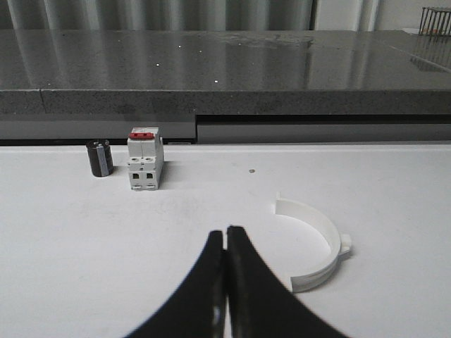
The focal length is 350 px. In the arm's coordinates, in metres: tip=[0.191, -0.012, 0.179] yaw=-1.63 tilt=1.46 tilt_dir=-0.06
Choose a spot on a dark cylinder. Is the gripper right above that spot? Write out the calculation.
Dark cylinder: pixel (99, 158)
Going straight down, the gripper lands: below the picture
Offset right in the picture: about -0.177 m
Offset up in the picture: about 0.340 m
Picture right, in the arm's axes = (cos(yaw), sin(yaw)) = (cos(-1.63), sin(-1.63)) = (-0.059, -0.998)
Picture up, in the arm's axes = (-sin(yaw), cos(yaw)) = (0.998, -0.059)
Move = offset right * picture right + offset up * picture up = -0.177 * (-0.059, -0.998) + 0.340 * (0.998, -0.059) = (0.350, 0.157) m
Goal = tip + move = (0.191, -0.012) + (0.350, 0.157) = (0.541, 0.145) m
Length of the move = sqrt(0.350^2 + 0.157^2) = 0.384 m
Lined up (within 0.02 m)? 0.384 >= 0.02, so no
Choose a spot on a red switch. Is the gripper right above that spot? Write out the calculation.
Red switch: pixel (144, 159)
Going straight down, the gripper lands: below the picture
Offset right in the picture: about -0.106 m
Offset up in the picture: about 0.307 m
Picture right, in the arm's axes = (cos(yaw), sin(yaw)) = (cos(-1.63), sin(-1.63)) = (-0.059, -0.998)
Picture up, in the arm's axes = (-sin(yaw), cos(yaw)) = (0.998, -0.059)
Move = offset right * picture right + offset up * picture up = -0.106 * (-0.059, -0.998) + 0.307 * (0.998, -0.059) = (0.313, 0.088) m
Goal = tip + move = (0.191, -0.012) + (0.313, 0.088) = (0.504, 0.076) m
Length of the move = sqrt(0.313^2 + 0.088^2) = 0.325 m
Lined up (within 0.02 m)? 0.325 >= 0.02, so no
